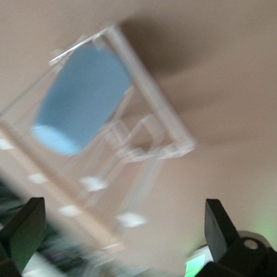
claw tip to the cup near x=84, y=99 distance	13.5 cm
